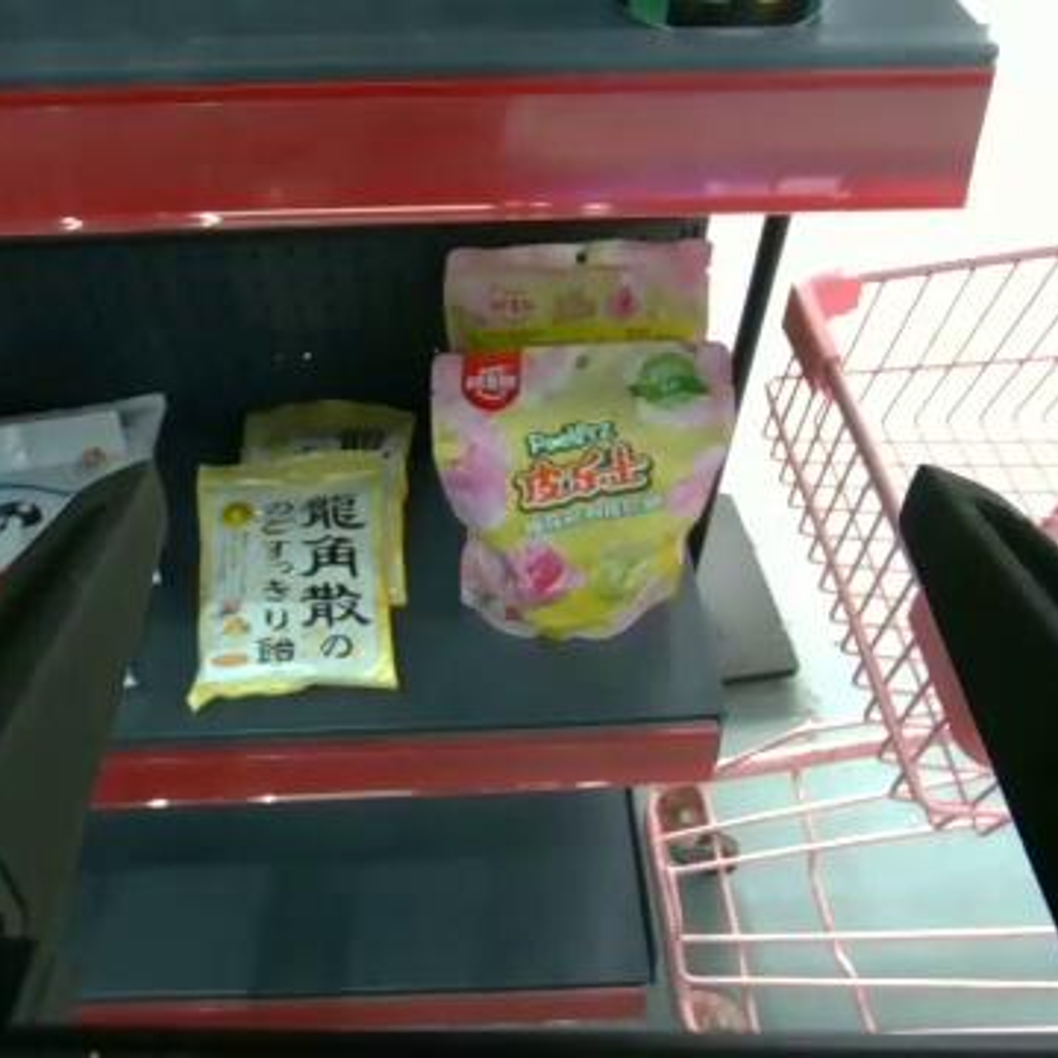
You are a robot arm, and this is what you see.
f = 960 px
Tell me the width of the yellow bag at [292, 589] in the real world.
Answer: approximately 12 cm
